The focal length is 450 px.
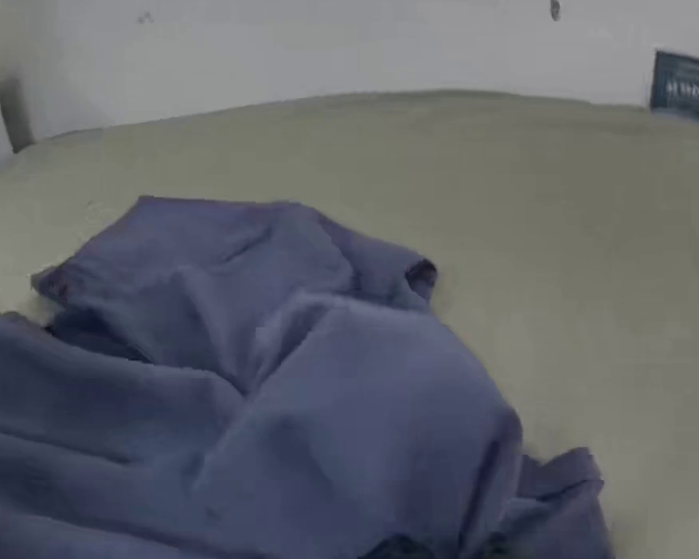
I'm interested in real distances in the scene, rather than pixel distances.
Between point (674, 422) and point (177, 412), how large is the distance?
23.6 cm

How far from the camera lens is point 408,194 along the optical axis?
16.03 inches

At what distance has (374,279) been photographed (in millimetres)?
277

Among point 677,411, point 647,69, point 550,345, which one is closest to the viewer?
point 677,411

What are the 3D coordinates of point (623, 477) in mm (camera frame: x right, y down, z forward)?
(113, 84, 153)

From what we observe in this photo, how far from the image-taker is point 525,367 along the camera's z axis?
0.21 meters

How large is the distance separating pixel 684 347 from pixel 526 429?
0.11 metres

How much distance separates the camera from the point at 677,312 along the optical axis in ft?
0.74

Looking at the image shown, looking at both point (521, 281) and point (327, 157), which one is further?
point (327, 157)

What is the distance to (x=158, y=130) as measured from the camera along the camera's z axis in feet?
2.98

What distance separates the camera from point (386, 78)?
92.9cm

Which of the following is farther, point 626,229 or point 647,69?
point 647,69

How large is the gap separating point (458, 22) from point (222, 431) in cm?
90.3

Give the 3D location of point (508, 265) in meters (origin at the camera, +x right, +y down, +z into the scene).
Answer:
(0.106, -0.011, 0.291)

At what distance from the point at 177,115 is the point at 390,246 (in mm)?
1044

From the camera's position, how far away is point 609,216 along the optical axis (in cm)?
33.5

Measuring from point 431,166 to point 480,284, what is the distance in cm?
22.4

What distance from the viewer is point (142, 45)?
1045 millimetres

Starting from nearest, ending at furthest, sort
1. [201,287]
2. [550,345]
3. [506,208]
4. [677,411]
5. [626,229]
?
[677,411] < [550,345] < [201,287] < [626,229] < [506,208]

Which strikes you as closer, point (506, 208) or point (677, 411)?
point (677, 411)

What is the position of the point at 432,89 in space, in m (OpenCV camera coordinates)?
(0.160, -0.409, 0.909)

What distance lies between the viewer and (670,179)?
390 mm

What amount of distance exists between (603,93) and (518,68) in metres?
0.19
